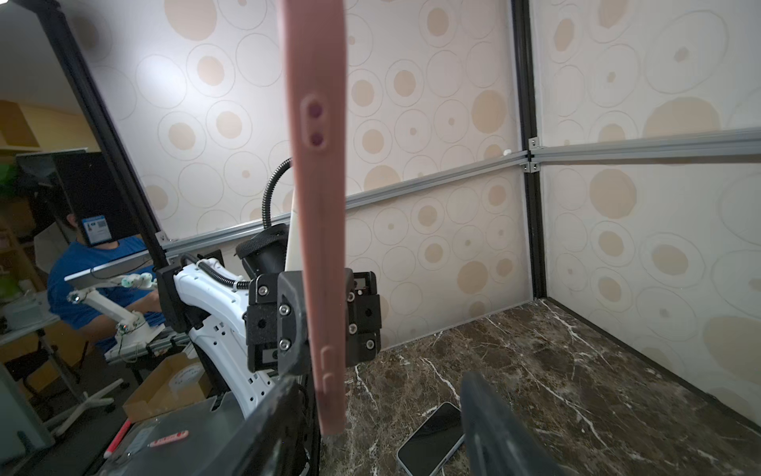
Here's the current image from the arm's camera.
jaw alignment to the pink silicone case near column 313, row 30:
left by 1.0 centimeters, then up by 9.6 centimeters
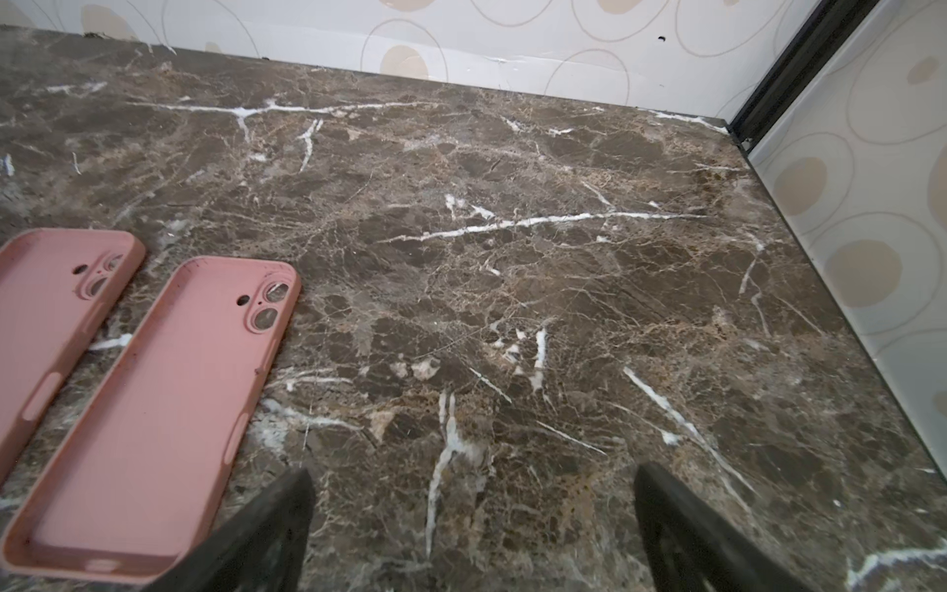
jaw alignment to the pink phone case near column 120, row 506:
left by 15.6 centimeters, then down by 5.8 centimeters
